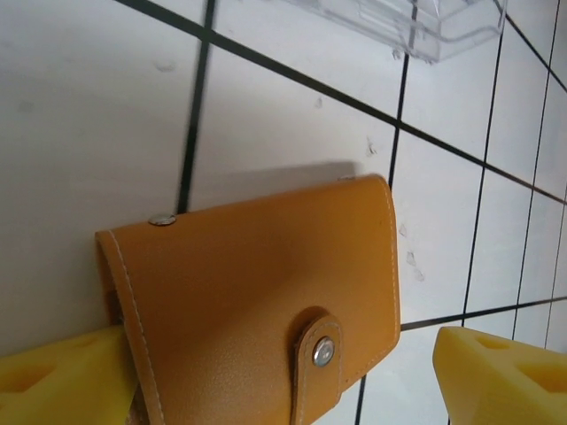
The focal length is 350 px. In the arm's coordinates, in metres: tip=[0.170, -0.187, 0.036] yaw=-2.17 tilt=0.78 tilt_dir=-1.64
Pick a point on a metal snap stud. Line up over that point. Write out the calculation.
Metal snap stud: at (323, 351)
Where the gripper would land: (278, 337)
Gap right in the image ~ 0.015 m
Gap up in the image ~ -0.008 m
Image right, in the arm's axes = (cos(yaw), sin(yaw)) = (cos(-2.17), sin(-2.17)) = (-0.564, -0.826)
Image up, in the arm's axes = (-sin(yaw), cos(yaw)) = (0.826, -0.564)
Move = gap right * image right + gap up * image up = 0.015 * (-0.564, -0.826) + (-0.008) * (0.826, -0.564) = (-0.015, -0.008) m
New position = tip + move = (0.170, -0.187) + (-0.015, -0.008) = (0.155, -0.195) m
Distance to move = sqrt((-0.015)**2 + (-0.008)**2) = 0.017 m
Lined up before moving (within 0.02 m)? 0.017 < 0.02, so yes
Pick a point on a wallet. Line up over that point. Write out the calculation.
Wallet: at (257, 305)
Where the gripper would land: (278, 337)
Gap right in the image ~ -0.006 m
Gap up in the image ~ 0.010 m
Image right, in the arm's axes = (cos(yaw), sin(yaw)) = (cos(-2.17), sin(-2.17)) = (-0.564, -0.826)
Image up, in the arm's axes = (-sin(yaw), cos(yaw)) = (0.826, -0.564)
Move = gap right * image right + gap up * image up = -0.006 * (-0.564, -0.826) + 0.010 * (0.826, -0.564) = (0.012, -0.001) m
New position = tip + move = (0.170, -0.187) + (0.012, -0.001) = (0.182, -0.188) m
Distance to move = sqrt(0.012**2 + (-0.001)**2) = 0.012 m
Lined up before moving (within 0.02 m)? 0.012 < 0.02, so yes
